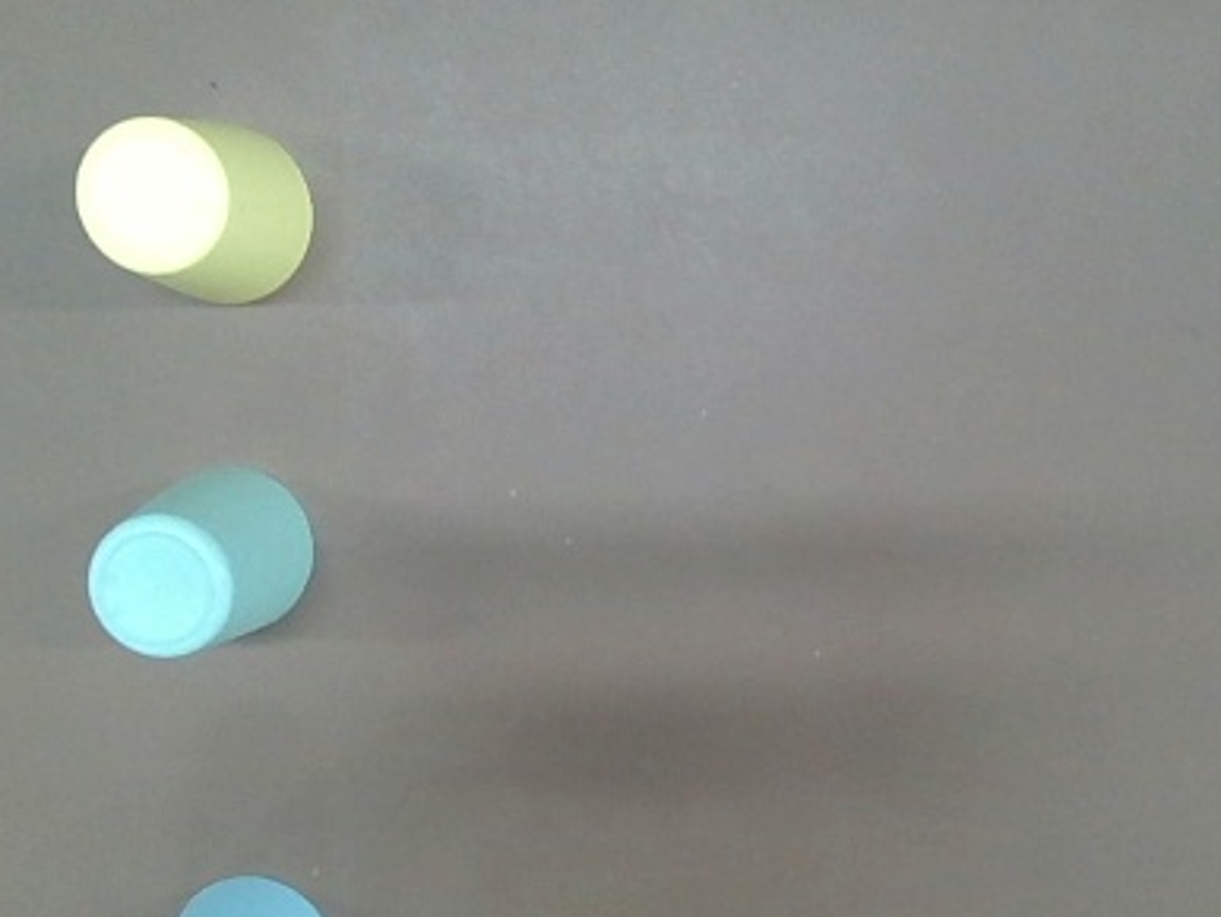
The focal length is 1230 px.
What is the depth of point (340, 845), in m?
0.572
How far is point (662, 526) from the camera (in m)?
0.547
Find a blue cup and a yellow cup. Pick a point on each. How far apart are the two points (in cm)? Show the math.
Blue cup: at (207, 564), depth ≈ 46.5 cm
Yellow cup: at (200, 207), depth ≈ 44.5 cm
Difference in the image plane ≈ 13.1 cm
Depth difference = 46.5 - 44.5 = 2.0 cm
Straight-line distance = √(difference in the image plane² + depth difference²) = √(13.1² + 2.0²) = 13.3 cm
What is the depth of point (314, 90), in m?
0.519
